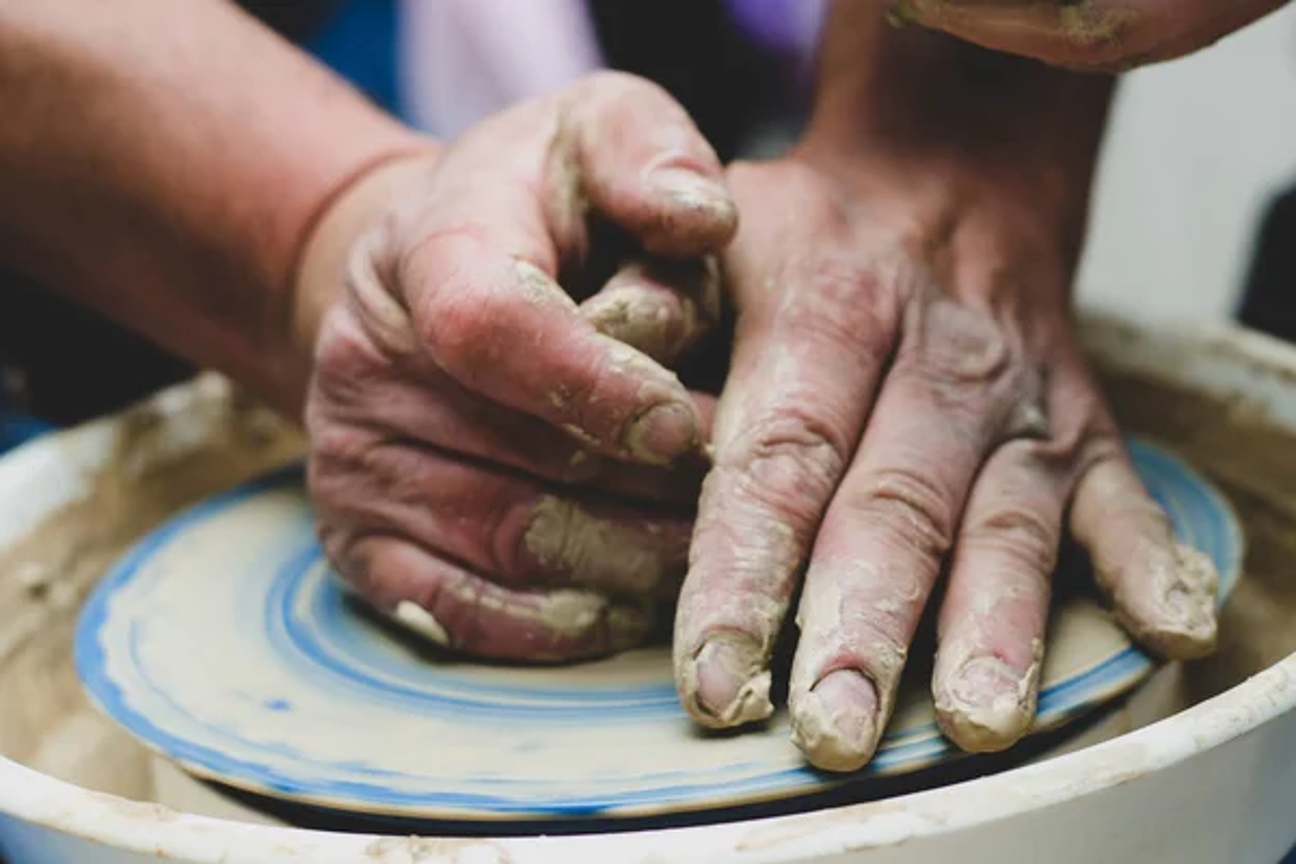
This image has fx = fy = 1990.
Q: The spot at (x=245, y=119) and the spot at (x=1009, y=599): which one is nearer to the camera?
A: the spot at (x=1009, y=599)
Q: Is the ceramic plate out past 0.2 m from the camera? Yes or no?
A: yes
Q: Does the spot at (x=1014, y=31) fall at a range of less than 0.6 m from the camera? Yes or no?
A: yes
